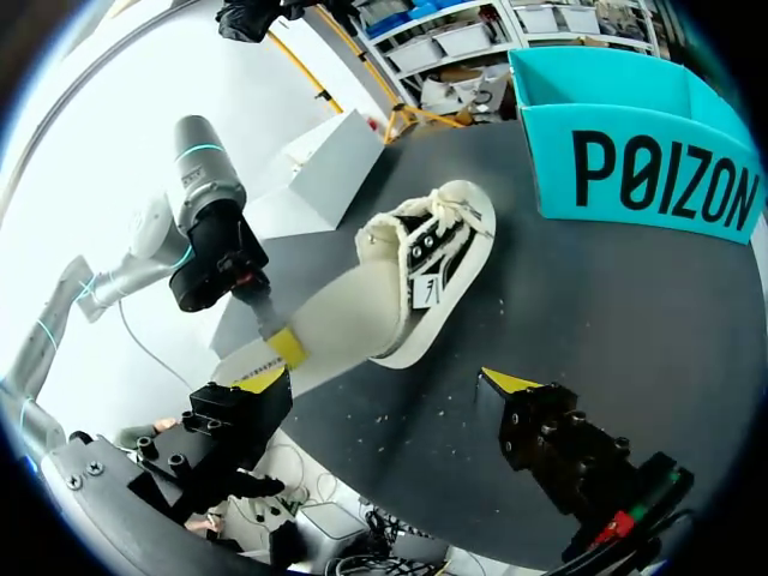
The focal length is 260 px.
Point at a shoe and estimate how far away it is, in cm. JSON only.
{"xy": [438, 234], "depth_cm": 25.3}
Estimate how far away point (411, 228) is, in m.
0.243
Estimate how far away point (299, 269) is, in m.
0.521
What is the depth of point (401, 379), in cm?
27.8
